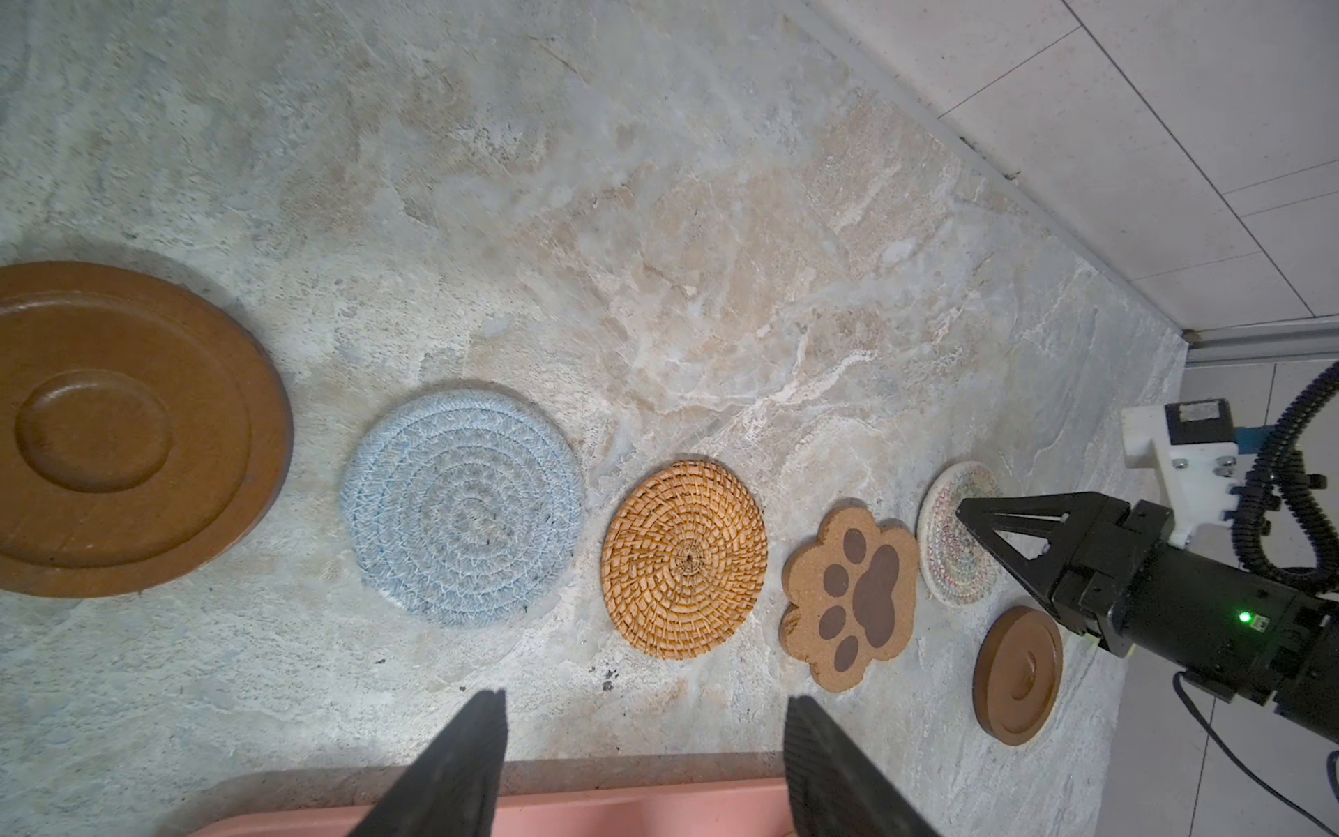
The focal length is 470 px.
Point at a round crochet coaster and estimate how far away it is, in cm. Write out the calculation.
Pixel: (464, 506)
Edge pixels: (430, 393), (499, 619)
Size in pixels = √((499 - 430)² + (619 - 393)²) = 236 px
Actual size ≈ 10.4 cm
Depth = focal length · actual size / size in pixels = 470 · 10.4 / 236 = 20.7 cm
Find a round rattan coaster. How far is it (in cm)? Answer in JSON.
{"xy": [685, 559], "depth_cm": 26.4}
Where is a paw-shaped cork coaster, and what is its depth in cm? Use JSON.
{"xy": [810, 580], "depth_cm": 30.0}
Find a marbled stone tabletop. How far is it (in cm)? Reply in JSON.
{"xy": [651, 217], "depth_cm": 25.2}
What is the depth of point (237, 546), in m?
0.188
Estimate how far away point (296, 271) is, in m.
0.191
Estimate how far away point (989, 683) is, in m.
0.375
